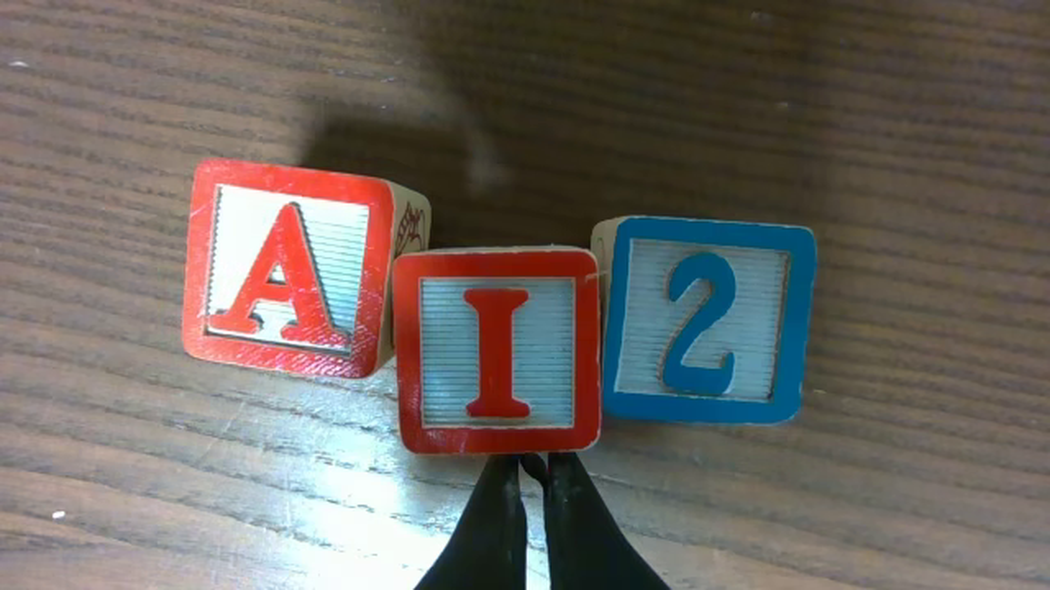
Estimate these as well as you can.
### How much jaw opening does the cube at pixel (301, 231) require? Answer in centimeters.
approx. 3.0 cm

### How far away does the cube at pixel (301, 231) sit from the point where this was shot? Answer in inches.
approx. 3.0 in

